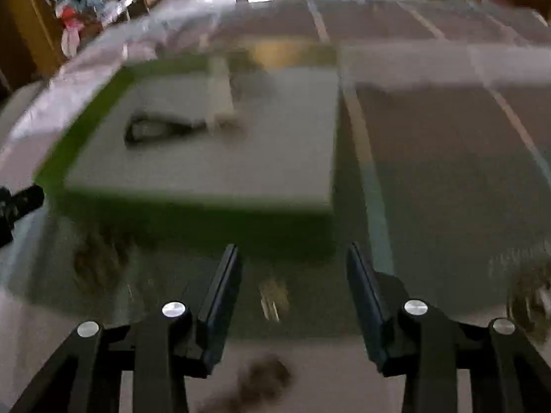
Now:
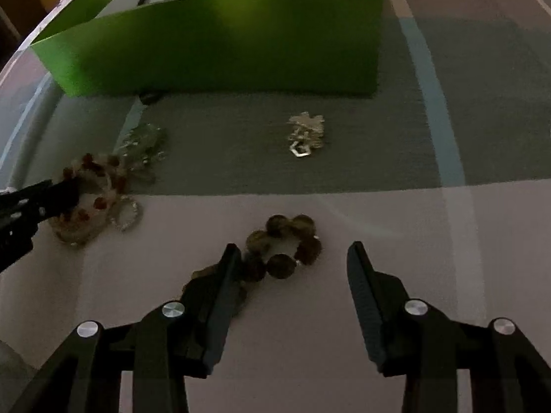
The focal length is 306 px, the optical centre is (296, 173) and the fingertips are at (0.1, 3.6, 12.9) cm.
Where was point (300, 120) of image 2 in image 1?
[268, 290]
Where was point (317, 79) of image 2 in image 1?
[282, 250]
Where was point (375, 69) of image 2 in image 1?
[331, 238]
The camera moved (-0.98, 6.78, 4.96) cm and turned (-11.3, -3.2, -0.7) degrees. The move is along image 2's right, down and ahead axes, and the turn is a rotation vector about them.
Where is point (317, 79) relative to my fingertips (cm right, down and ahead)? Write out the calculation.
In image 1: (282, 250)
Lens distortion: small
Without the rotation = (282, 250) rotated by (11.3, 3.2, 0.7) degrees = (299, 188)
Parallax in y = 188 - 79 = 109 px
Pixels from centre = 188 - 173 = 15 px
Depth = (focal length * move down - pixels from centre * move ahead) / parallax = (306 * 6.78 - 15 * 4.96) / 109 = (2074.68 - 74.4) / 109 = 2000.28 / 109 = 18.4 cm
Right of the camera ~ 1.4 cm
Down from the camera ~ -5.8 cm
From the fingertips = (right, down, depth) - fingertips = (1.4, -5.8, 18.4) - (0.1, 3.6, 12.9) = (1.3, -9.4, 5.5) cm
Would closing now pinch that exact spot? no
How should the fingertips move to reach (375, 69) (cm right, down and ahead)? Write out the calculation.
In image 1: (331, 238)
Lens distortion: too large to triangulate
Estimated depth ~ 15.8 cm
Right of the camera ~ 4.4 cm
Down from the camera ~ -5.8 cm
From the fingertips = (right, down, depth) - fingertips = (4.4, -5.8, 15.8) - (0.1, 3.6, 12.9) = (4.3, -9.4, 2.9) cm
Would closing now pinch that exact spot? no
